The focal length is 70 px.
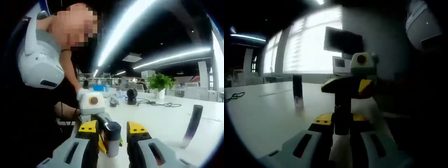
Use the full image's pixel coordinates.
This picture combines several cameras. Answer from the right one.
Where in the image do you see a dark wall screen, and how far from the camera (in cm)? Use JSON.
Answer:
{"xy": [342, 41], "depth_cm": 93.4}

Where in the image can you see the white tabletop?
(262,115)

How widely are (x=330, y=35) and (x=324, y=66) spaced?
62.6 cm

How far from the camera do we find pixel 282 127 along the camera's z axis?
4.35 inches

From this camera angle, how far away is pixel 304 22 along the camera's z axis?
59.01 inches

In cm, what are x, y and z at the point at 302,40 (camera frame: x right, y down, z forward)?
(-91.2, -101.0, 150.7)

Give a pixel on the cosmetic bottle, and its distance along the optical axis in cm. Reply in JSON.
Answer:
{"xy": [342, 115], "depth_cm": 10.3}

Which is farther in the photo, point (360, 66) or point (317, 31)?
point (317, 31)

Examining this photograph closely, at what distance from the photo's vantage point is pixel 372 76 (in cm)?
19.4

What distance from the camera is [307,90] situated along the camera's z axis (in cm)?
53.4

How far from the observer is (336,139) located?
112 mm

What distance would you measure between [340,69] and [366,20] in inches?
46.02

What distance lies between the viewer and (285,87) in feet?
1.802

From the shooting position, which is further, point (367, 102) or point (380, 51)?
point (380, 51)

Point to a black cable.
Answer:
[232,96]

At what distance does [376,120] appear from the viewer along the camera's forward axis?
17.0cm

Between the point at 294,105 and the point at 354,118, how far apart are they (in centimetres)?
25.6

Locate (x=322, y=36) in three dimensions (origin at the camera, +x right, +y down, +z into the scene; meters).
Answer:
(-0.345, -0.948, 1.359)

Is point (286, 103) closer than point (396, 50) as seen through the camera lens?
Yes

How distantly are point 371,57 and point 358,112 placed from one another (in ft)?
0.584

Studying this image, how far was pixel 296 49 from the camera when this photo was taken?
1.556 metres
